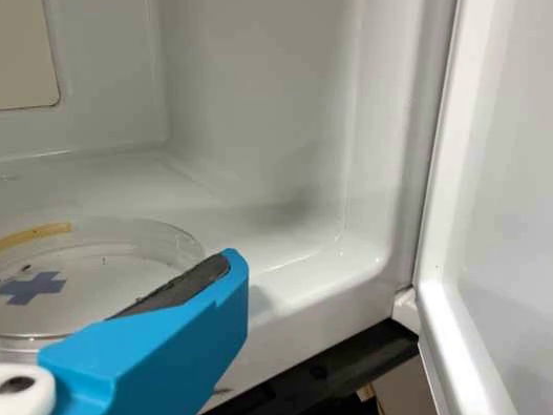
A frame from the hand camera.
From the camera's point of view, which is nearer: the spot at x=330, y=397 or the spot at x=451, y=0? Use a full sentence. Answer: Of the spot at x=330, y=397 and the spot at x=451, y=0, the one in front from the camera's view is the spot at x=451, y=0.
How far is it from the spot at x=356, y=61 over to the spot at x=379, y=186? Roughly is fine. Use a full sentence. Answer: Taking depth into account, the spot at x=356, y=61 and the spot at x=379, y=186 are 0.05 m apart.
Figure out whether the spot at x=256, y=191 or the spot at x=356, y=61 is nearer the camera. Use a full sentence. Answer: Looking at the spot at x=356, y=61 and the spot at x=256, y=191, what sits nearer the lens is the spot at x=356, y=61.
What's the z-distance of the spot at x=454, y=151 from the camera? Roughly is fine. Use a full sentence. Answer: The distance from the camera to the spot at x=454, y=151 comes out to 0.17 m.
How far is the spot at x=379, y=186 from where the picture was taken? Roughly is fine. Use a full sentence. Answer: As far as I can tell, the spot at x=379, y=186 is 0.21 m from the camera.
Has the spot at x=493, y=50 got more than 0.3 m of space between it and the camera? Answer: no
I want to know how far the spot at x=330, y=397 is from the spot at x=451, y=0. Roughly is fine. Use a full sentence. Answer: Measured point to point, the spot at x=330, y=397 and the spot at x=451, y=0 are 0.16 m apart.
